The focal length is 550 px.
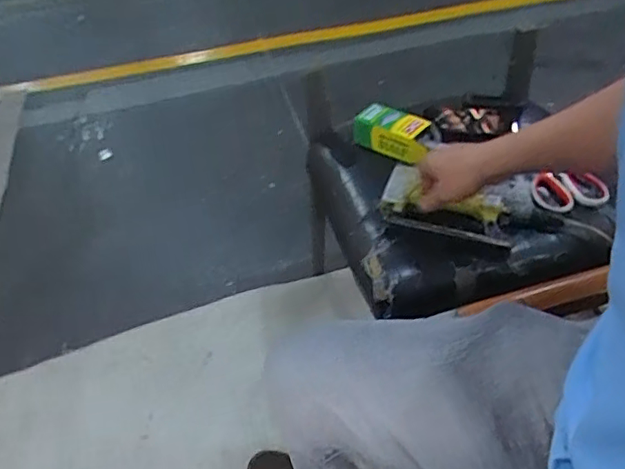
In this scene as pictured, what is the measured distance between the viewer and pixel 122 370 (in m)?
1.20

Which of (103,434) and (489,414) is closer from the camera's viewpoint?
(489,414)

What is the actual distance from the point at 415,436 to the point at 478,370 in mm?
86

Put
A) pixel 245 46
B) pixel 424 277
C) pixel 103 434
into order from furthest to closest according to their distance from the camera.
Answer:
pixel 245 46
pixel 103 434
pixel 424 277

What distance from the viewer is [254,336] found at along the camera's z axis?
1238 mm

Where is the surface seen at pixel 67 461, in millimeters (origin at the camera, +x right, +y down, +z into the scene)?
(-469, 435, 1052)

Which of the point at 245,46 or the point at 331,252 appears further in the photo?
the point at 245,46

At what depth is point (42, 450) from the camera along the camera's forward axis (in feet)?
3.48

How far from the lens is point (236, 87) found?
80.16 inches

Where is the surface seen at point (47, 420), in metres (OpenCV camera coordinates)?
(-0.533, 0.375, 1.105)

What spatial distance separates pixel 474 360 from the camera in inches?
19.66

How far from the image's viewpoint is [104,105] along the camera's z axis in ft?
6.87

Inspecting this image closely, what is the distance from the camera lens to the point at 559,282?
63.9 centimetres

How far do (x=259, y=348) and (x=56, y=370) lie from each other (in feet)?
1.43

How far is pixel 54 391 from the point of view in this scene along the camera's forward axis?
1.15 m

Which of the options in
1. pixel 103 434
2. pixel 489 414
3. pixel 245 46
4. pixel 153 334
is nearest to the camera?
pixel 489 414

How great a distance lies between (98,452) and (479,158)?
907 millimetres

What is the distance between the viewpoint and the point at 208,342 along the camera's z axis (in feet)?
4.06

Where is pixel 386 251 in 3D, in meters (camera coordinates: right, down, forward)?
(0.105, 0.024, 0.774)

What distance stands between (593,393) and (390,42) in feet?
6.88

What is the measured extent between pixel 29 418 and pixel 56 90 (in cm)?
173.8

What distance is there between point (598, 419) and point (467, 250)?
40.4 cm

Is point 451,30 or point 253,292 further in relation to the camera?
point 451,30
